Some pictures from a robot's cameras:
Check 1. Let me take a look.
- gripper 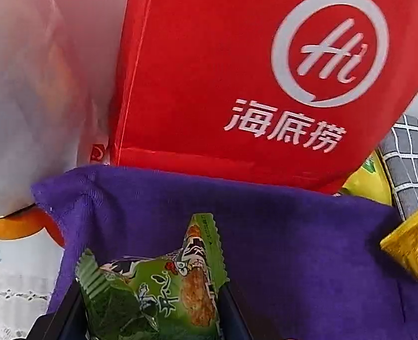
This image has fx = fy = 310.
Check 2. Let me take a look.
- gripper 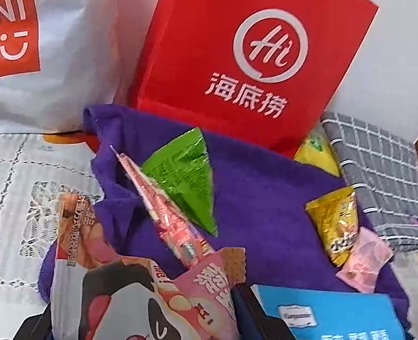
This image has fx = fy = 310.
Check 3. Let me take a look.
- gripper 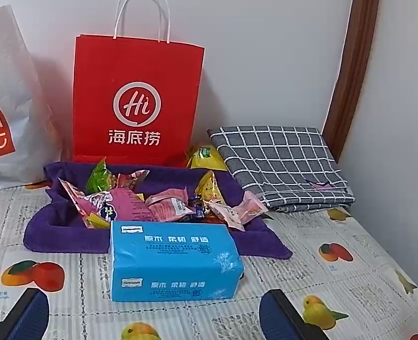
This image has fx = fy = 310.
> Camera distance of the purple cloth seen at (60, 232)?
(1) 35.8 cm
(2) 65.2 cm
1
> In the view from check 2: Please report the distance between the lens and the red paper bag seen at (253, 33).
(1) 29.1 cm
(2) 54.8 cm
1
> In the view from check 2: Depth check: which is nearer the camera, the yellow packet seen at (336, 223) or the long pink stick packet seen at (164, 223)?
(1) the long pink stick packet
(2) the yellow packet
1
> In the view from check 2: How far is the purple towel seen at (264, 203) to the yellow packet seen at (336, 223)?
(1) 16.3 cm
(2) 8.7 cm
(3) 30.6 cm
2
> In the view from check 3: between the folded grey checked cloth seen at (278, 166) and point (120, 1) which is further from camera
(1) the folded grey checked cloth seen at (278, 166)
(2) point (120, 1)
1
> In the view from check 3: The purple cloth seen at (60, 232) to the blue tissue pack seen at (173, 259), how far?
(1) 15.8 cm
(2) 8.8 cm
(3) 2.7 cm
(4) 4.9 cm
1
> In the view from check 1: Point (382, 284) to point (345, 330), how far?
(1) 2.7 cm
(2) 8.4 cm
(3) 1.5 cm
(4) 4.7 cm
2
